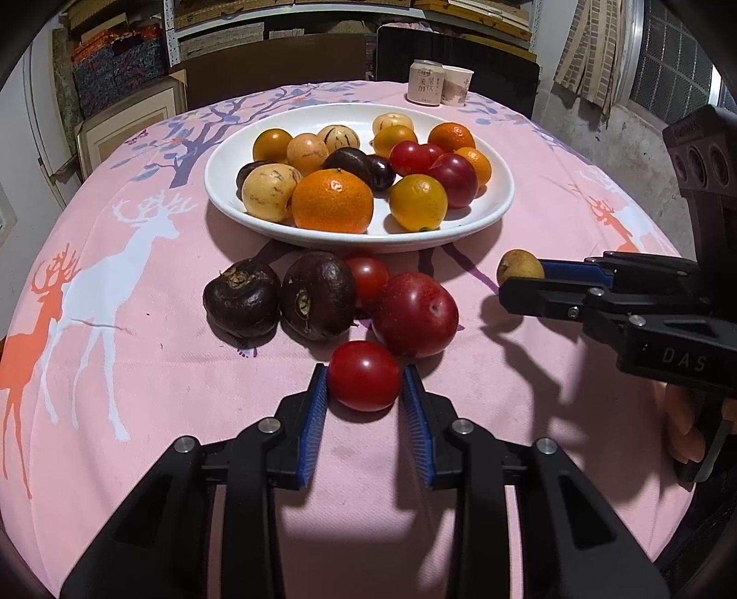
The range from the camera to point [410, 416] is 10 centimetres.
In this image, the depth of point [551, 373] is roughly 13 centimetres.
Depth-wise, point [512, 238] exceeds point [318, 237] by 6 centimetres.
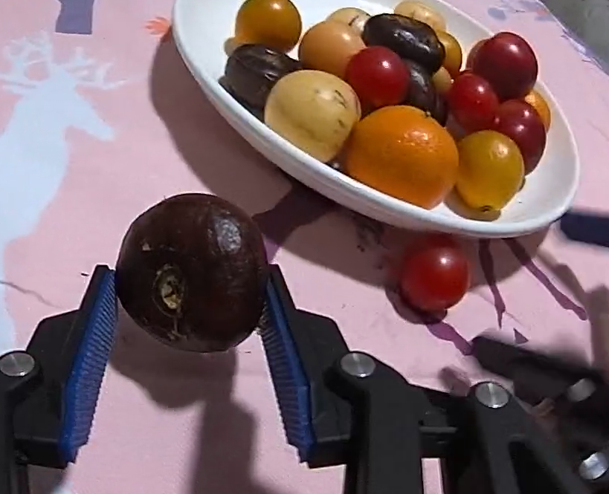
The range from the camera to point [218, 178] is 19 centimetres.
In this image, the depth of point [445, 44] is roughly 26 centimetres.
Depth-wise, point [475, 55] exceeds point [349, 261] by 5 centimetres.
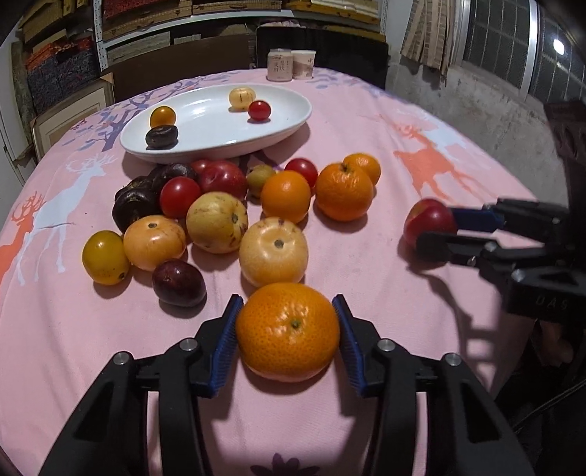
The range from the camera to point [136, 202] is 14 centimetres.
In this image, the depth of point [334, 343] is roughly 9 centimetres.
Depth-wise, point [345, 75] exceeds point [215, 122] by 29 centimetres.
